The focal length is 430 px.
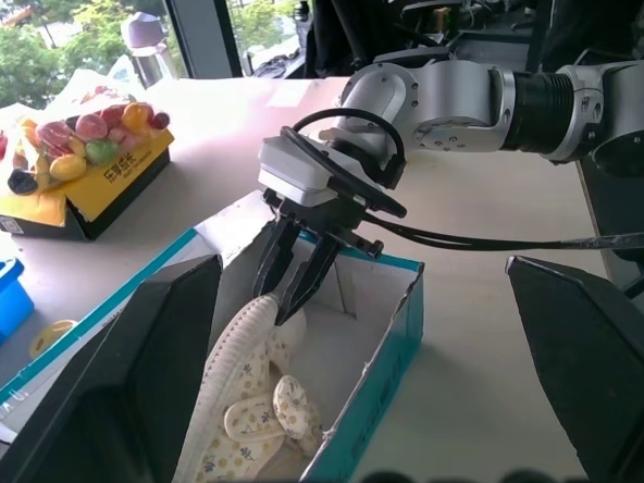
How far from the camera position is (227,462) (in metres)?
0.237

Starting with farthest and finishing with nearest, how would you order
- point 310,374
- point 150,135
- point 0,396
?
point 150,135 → point 310,374 → point 0,396

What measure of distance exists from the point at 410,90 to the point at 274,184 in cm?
11.0

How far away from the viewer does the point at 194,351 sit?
8.2 centimetres

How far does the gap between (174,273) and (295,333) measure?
0.717ft

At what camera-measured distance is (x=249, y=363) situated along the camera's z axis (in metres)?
0.256

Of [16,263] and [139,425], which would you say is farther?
[16,263]

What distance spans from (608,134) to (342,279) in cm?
19.6

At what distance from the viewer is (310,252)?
309 mm

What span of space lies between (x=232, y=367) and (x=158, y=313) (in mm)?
187

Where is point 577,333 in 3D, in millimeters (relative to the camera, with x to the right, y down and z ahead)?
(45, 16, 74)

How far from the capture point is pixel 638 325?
6.6 centimetres

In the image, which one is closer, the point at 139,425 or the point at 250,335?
the point at 139,425

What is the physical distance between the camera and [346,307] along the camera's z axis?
33.0 cm

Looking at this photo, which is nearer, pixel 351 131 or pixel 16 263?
pixel 351 131

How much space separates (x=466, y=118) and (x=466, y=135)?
1.7cm

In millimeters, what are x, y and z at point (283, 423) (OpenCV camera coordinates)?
(-23, 105, 247)

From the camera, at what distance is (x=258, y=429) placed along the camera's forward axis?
0.247 meters

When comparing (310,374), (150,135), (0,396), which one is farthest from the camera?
(150,135)

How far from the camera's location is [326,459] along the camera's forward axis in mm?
214

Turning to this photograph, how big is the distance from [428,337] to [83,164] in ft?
1.266

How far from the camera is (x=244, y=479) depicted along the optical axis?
23.7 cm

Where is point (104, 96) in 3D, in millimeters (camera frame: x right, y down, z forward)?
(-249, -166, 499)
